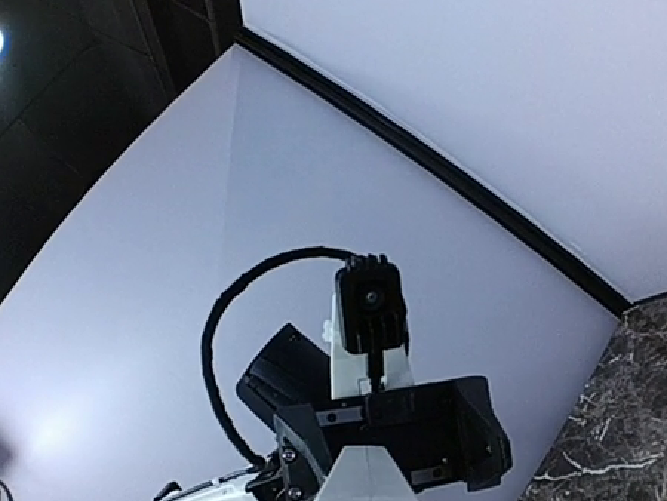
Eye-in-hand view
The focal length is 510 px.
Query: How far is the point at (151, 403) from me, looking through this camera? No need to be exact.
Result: Approximately 31 inches
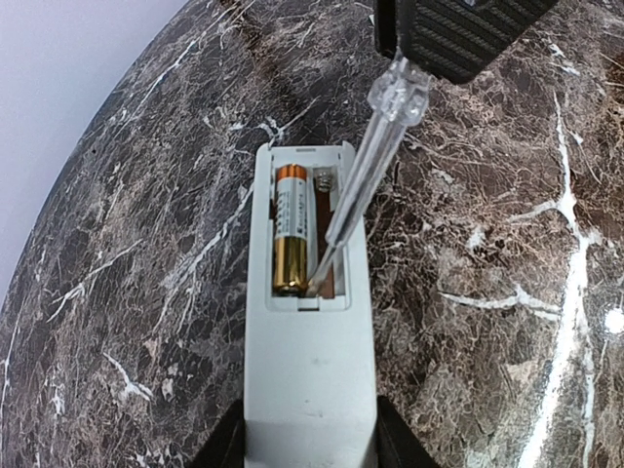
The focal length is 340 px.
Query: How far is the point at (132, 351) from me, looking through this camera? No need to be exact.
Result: Approximately 9 inches
